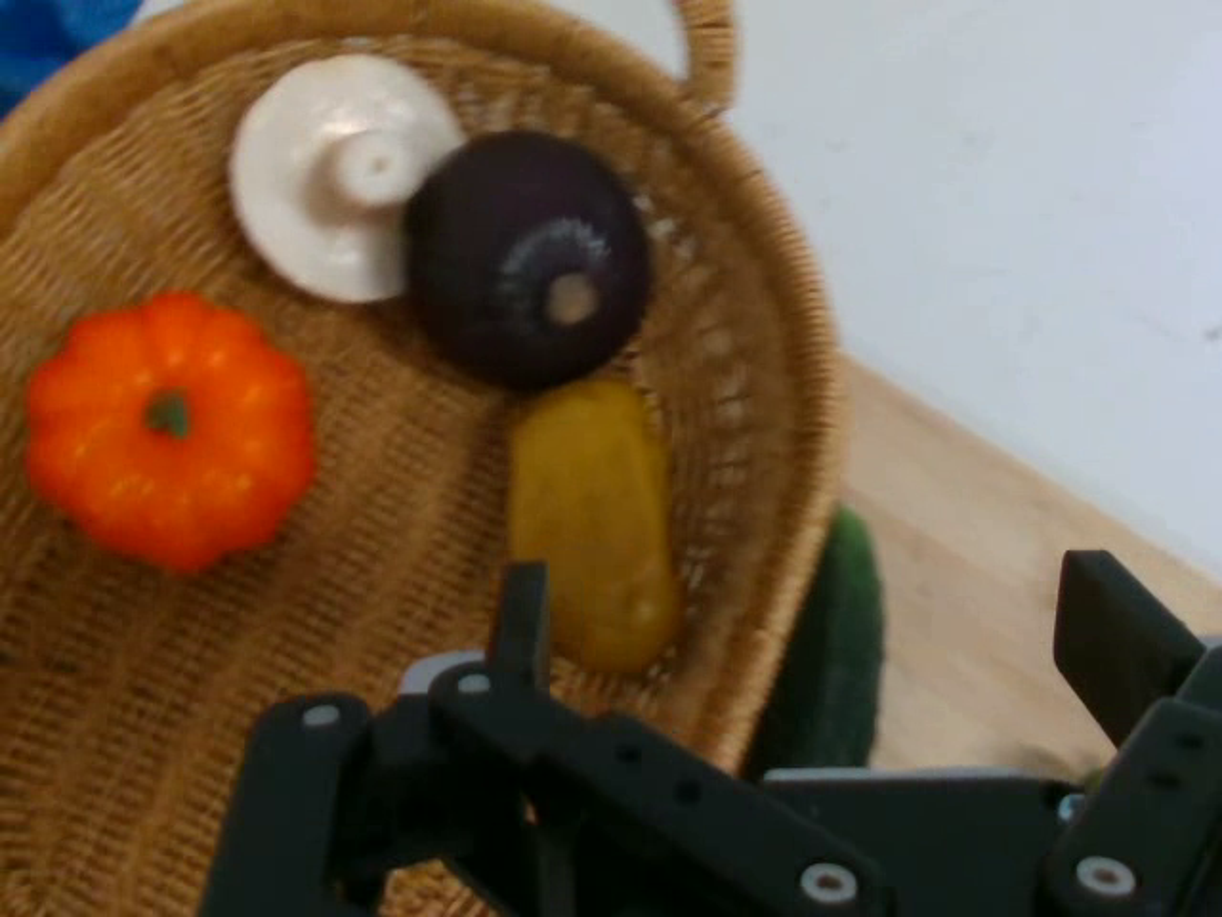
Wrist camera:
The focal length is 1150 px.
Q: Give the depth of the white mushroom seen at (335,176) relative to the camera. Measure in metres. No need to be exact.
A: 0.35 metres
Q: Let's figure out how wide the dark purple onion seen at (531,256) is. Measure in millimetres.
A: 78 millimetres
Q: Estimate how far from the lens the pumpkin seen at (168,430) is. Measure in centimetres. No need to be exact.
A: 33 centimetres
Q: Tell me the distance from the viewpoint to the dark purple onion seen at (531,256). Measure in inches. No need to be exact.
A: 13 inches
